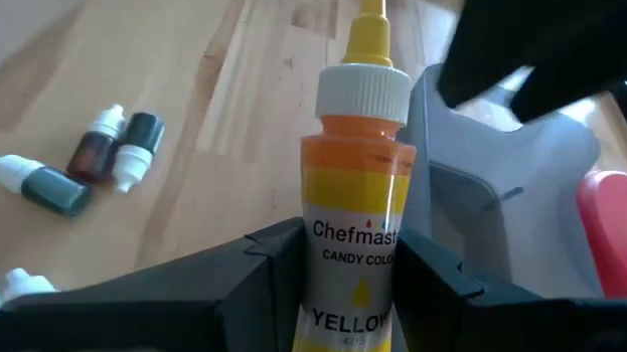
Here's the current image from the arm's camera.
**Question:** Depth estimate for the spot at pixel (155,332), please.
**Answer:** 3.6 cm.

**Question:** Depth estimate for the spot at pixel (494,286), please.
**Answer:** 6.2 cm.

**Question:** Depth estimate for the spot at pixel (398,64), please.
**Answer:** 32.0 cm.

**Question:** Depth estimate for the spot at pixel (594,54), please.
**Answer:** 9.9 cm.

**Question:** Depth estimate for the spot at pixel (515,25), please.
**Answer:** 7.1 cm.

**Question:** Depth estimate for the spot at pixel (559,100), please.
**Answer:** 10.6 cm.

